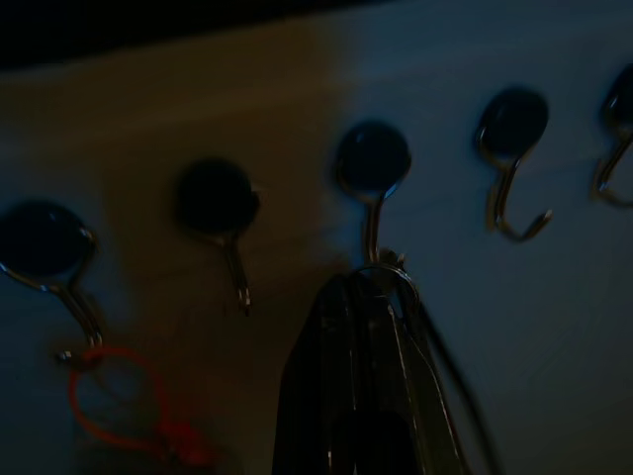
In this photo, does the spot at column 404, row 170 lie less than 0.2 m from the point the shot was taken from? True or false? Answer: true
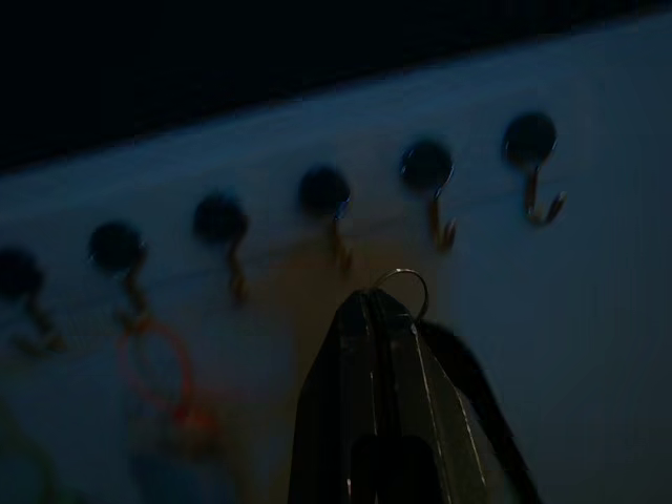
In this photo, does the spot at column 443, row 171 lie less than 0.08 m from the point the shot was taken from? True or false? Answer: false
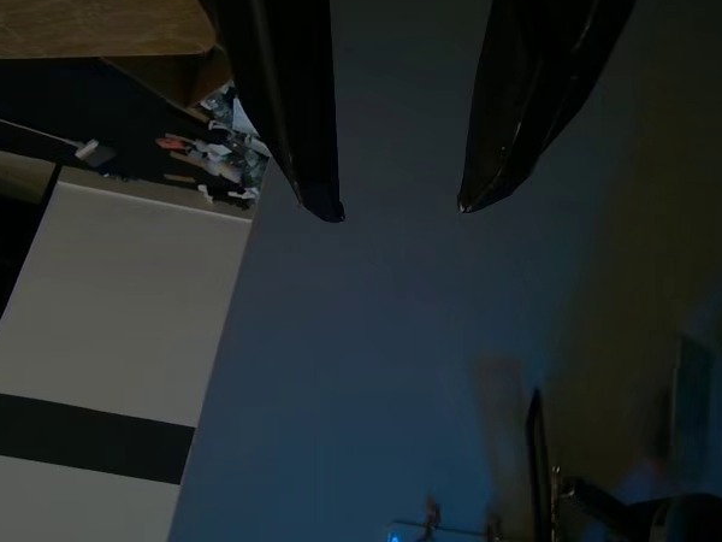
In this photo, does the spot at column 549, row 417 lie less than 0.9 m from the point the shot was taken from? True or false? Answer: true
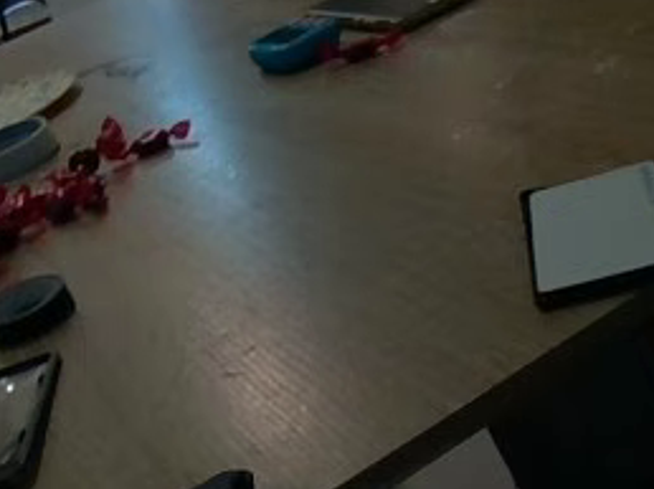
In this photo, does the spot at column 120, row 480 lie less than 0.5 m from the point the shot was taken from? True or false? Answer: true
